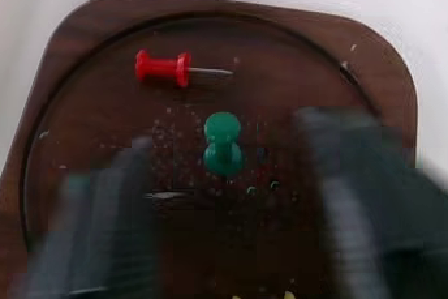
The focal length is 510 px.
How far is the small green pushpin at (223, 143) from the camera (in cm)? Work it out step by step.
Actual size ≈ 1.6 cm
Edges: (223, 112), (223, 175)
Apparent size = 175 - 112 = 63 px
Distance = focal length × actual size / apparent size = 510 × 1.6 / 63 = 13.0 cm
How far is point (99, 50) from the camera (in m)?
0.142
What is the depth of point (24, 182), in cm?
12.7
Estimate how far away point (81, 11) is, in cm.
14.8
